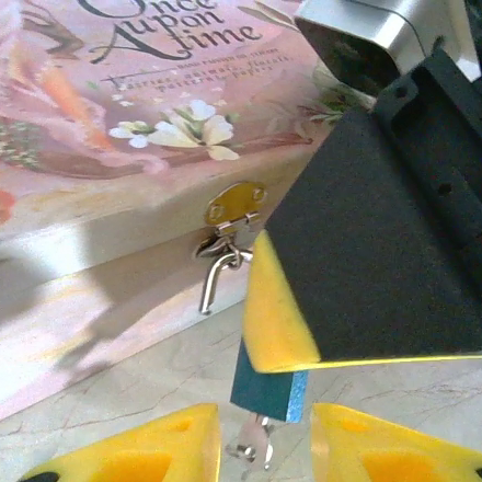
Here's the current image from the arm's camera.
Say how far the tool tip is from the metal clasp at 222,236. 66mm
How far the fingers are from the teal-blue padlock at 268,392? 28mm
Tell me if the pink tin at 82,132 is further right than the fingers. no
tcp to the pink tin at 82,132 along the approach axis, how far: 54mm
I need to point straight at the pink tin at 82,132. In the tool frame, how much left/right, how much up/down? 50mm to the left and 53mm up
